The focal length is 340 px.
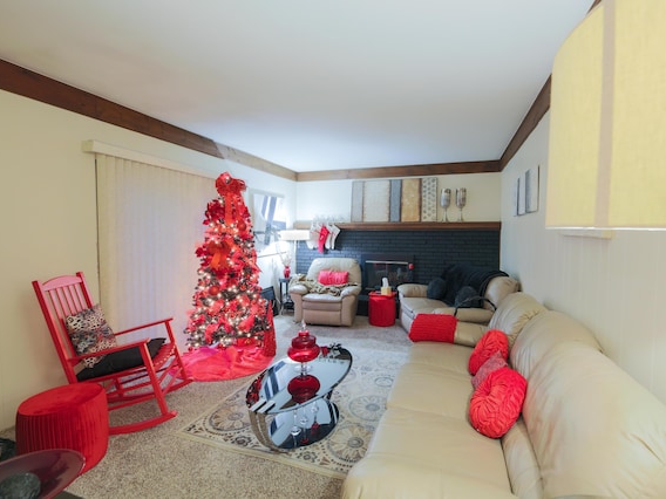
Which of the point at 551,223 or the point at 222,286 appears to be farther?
the point at 222,286

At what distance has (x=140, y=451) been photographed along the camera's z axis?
2.14 meters

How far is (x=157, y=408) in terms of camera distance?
8.68 feet

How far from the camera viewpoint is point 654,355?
1216mm

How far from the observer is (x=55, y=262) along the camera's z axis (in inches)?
105

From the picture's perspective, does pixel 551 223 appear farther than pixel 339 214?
No

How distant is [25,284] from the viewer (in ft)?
8.15

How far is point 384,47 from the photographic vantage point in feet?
6.58

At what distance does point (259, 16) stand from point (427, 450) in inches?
88.2

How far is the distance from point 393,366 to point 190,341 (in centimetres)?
203

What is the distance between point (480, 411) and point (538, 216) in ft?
6.09

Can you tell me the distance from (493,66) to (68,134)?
126 inches

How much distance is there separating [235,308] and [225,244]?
26.5 inches

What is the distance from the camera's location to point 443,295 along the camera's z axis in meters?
4.60

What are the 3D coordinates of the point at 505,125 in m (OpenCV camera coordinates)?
(1.79, -1.28, 3.38)

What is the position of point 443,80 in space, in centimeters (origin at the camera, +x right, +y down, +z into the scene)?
(81, -123, 241)

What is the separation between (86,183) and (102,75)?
863 millimetres

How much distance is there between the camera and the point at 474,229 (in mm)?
5040

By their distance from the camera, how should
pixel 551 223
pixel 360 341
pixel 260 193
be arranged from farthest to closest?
1. pixel 260 193
2. pixel 360 341
3. pixel 551 223

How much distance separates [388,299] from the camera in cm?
473

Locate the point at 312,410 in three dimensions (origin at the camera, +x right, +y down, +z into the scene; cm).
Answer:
(-15, 120, 250)

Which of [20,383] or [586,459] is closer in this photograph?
[586,459]

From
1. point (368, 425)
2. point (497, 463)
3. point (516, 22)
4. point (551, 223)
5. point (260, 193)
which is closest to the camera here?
point (551, 223)
